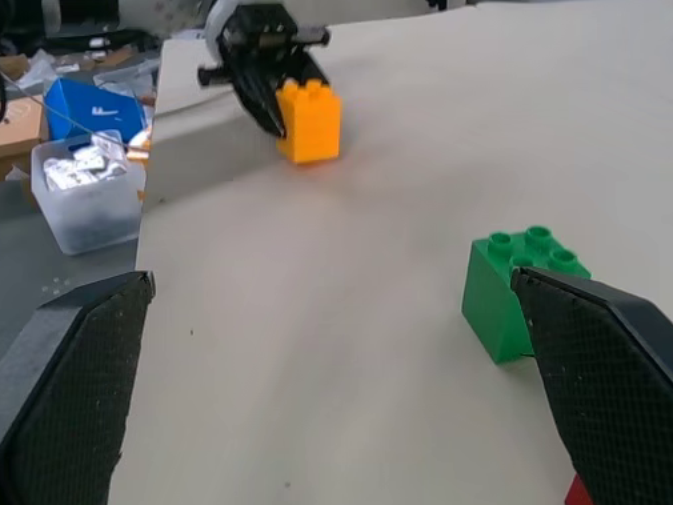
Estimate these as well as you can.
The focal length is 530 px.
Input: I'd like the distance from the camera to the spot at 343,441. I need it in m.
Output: about 0.181 m
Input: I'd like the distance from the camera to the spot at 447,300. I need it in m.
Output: about 0.236 m
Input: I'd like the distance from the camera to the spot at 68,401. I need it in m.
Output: about 0.065 m
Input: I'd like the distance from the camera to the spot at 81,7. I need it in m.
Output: about 0.315 m
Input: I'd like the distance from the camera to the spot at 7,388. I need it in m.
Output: about 0.059 m
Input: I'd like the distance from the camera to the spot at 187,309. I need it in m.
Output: about 0.236 m
